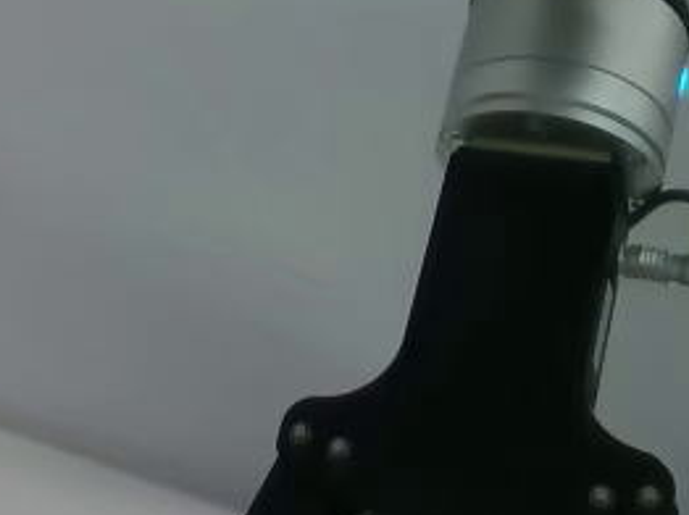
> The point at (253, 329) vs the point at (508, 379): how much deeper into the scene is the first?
~0.516 metres
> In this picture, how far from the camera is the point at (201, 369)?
~0.881 metres
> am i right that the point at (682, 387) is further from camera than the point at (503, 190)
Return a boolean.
true
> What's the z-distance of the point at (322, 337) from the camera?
~0.875 metres
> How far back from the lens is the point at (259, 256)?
~0.870 metres
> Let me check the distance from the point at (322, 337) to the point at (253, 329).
~0.038 metres
